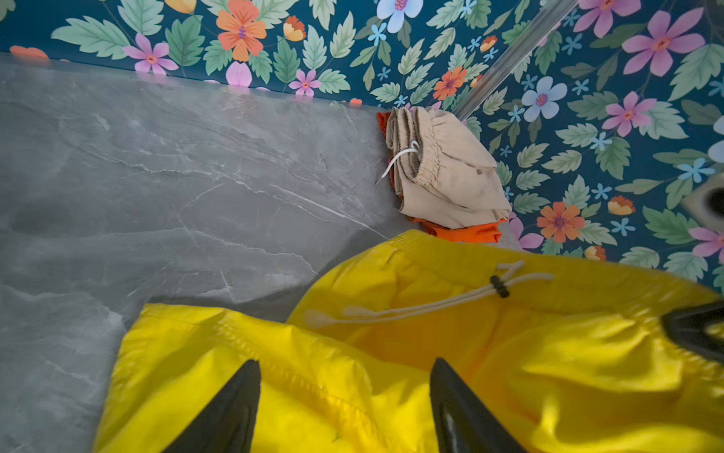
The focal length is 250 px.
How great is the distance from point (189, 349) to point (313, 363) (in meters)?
0.112

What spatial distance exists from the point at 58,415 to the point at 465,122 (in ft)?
2.986

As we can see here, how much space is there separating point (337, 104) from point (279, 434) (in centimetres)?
52.7

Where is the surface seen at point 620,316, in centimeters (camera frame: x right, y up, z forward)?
(18.2, -5.4, 16.9)

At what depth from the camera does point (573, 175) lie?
21.85 inches

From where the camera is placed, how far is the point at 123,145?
0.316 meters

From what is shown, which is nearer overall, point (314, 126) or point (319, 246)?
point (319, 246)

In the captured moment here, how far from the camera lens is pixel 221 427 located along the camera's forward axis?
2.56 inches

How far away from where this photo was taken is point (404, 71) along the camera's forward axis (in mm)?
562

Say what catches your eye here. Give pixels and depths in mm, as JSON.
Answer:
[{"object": "orange shorts", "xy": [466, 234], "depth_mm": 492}, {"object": "beige shorts", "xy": [451, 176], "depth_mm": 446}]

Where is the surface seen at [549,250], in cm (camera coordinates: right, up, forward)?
(48.9, -4.7, 61.1)

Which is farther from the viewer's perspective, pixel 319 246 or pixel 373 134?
pixel 373 134

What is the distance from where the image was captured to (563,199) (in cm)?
57.5

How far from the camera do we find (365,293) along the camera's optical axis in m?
0.316

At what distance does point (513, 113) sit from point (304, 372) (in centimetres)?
73.2

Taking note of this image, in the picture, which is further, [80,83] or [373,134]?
[373,134]

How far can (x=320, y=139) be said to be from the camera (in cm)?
46.5

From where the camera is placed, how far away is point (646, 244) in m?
0.479
